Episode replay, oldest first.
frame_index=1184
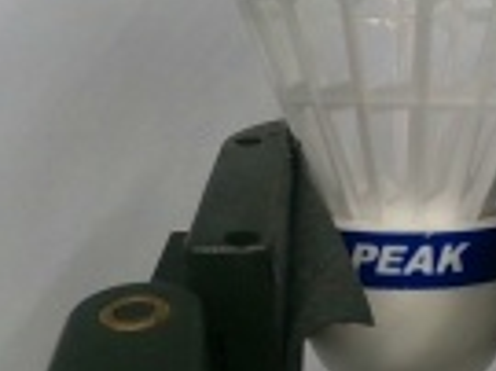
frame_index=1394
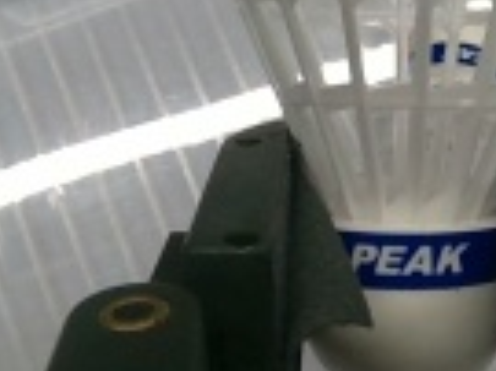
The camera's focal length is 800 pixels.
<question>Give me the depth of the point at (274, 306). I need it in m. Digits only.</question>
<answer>0.079</answer>
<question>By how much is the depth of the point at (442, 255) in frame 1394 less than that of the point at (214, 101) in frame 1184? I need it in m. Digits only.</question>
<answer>0.110</answer>
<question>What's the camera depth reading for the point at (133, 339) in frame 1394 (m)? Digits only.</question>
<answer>0.073</answer>
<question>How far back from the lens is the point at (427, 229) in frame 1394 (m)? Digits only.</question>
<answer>0.092</answer>
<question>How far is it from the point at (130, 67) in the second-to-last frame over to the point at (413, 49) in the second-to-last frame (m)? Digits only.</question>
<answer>0.125</answer>
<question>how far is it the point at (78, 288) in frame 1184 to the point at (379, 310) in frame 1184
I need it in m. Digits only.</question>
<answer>0.091</answer>
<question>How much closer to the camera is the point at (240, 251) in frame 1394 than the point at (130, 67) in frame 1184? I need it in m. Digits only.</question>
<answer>0.121</answer>
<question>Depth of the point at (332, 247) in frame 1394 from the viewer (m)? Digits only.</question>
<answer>0.090</answer>
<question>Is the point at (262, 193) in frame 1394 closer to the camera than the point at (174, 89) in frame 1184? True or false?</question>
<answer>true</answer>
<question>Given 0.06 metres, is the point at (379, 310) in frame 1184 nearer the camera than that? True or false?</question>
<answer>false</answer>
